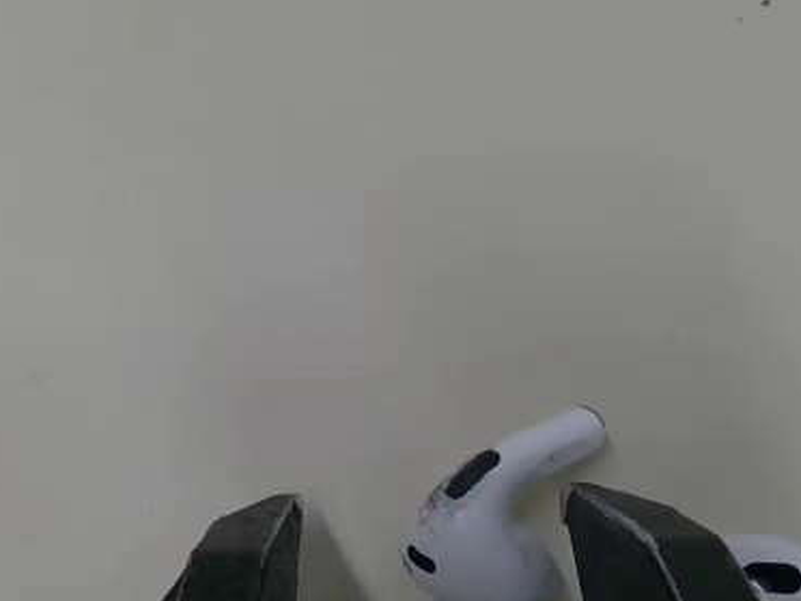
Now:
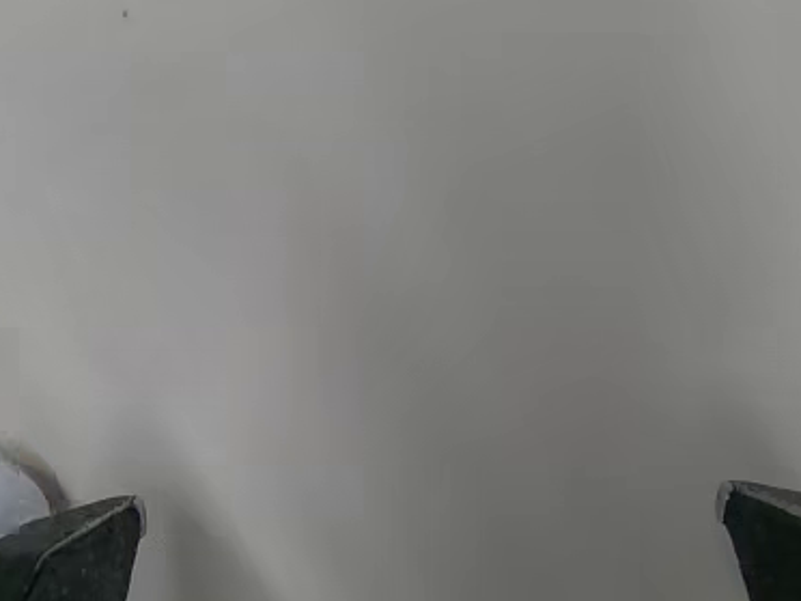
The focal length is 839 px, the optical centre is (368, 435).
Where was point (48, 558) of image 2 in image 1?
on the gripper
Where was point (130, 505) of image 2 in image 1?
on the gripper
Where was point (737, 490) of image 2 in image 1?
on the gripper
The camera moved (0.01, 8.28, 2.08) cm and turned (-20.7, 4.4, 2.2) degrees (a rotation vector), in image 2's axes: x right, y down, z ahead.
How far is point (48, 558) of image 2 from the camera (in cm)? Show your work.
In image 1: it moves with the camera, so can't triangulate
Depth ≈ 7.5 cm
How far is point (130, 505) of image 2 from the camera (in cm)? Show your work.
In image 1: it moves with the camera, so can't triangulate
Depth ≈ 9.5 cm
